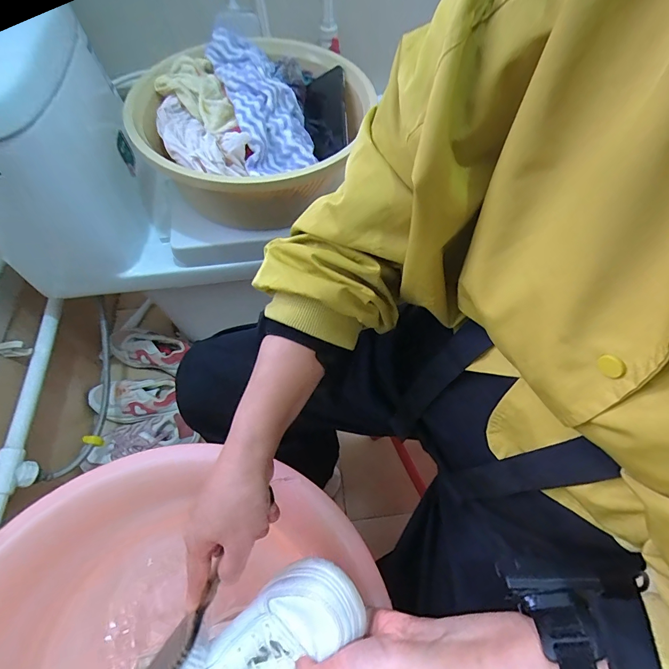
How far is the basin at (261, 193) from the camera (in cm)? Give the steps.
Edge pixels: (124, 100), (377, 100)
Real span ≈ 40.4 cm
Apparent span = 377 - 124 = 253 px
Focal length ≈ 380 px
Depth = focal length * real span / apparent span = 380 * 40.4 / 253 = 60.7 cm
